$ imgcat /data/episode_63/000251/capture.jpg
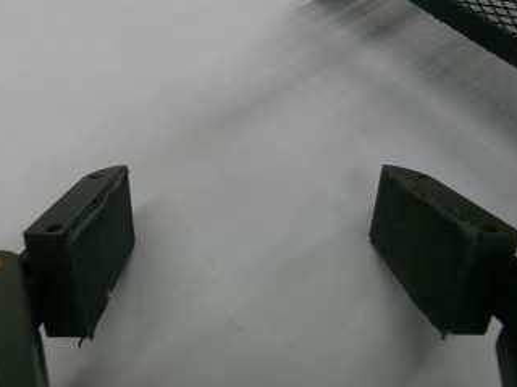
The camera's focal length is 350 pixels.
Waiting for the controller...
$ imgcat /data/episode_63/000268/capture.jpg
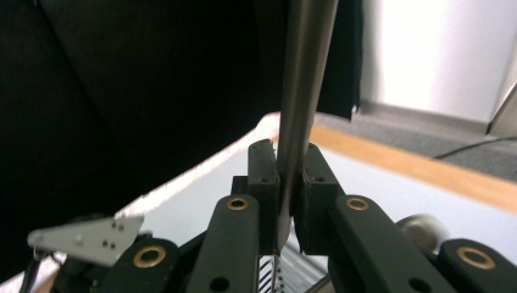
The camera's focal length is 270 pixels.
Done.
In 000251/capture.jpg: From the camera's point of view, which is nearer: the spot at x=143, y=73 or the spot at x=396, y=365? The spot at x=396, y=365 is the nearer one.
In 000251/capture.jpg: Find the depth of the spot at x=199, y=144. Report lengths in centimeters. About 13.8 cm.
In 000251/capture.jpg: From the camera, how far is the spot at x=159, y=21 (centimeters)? Maybe 16.4 cm.
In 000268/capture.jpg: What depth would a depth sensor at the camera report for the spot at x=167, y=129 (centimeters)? Estimated at 121.1 cm.
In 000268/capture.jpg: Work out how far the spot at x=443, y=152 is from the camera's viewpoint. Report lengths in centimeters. It's 141.9 cm away.
